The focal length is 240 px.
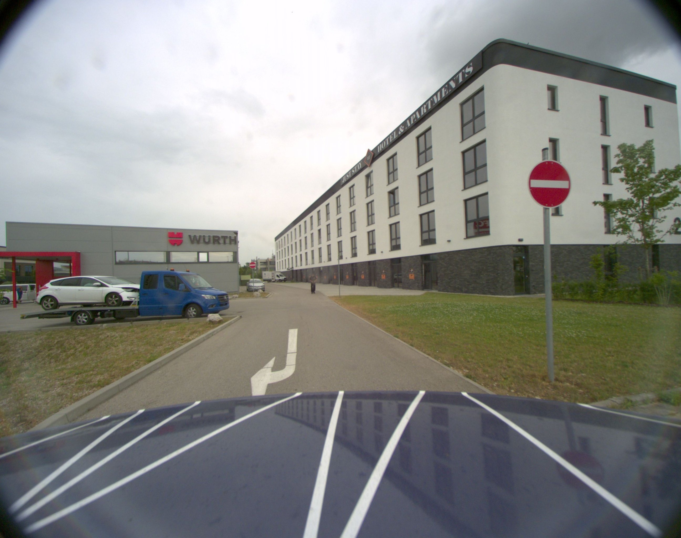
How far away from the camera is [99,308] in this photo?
1145 cm

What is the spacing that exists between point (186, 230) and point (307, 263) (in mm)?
26971

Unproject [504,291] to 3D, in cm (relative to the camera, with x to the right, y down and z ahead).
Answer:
(912, 113, 1344)

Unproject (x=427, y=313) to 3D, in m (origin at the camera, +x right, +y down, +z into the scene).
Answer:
(3.24, 1.58, 9.08)

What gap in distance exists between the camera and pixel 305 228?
161 feet

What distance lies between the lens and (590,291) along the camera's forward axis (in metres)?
9.70

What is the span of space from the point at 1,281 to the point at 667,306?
2030cm

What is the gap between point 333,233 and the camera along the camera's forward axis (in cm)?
3542

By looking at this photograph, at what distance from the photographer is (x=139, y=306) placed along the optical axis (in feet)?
37.2

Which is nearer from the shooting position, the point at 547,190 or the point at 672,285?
the point at 547,190

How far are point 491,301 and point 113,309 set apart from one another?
17551mm

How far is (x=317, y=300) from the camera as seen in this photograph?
16358 millimetres

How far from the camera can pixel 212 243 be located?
2440 centimetres

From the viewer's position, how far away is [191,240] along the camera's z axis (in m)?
23.6

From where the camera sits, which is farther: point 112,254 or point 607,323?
point 112,254

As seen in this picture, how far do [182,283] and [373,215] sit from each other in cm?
1952

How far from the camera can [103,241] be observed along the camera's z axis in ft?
68.6

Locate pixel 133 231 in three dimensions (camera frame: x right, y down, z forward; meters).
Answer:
(-19.00, -3.68, 21.77)

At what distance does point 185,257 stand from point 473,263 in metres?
25.2

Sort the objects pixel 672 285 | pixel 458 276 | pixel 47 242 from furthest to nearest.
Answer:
pixel 47 242, pixel 458 276, pixel 672 285

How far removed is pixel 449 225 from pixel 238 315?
47.8 feet

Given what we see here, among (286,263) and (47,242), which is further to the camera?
(286,263)

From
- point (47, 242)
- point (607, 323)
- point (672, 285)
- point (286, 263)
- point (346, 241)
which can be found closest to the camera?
point (607, 323)
